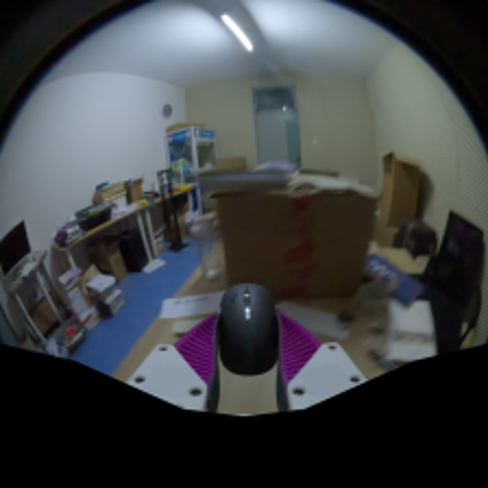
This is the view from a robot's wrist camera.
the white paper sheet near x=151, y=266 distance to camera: 2.20 m
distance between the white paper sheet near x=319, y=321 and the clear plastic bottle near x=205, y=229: 0.42 m
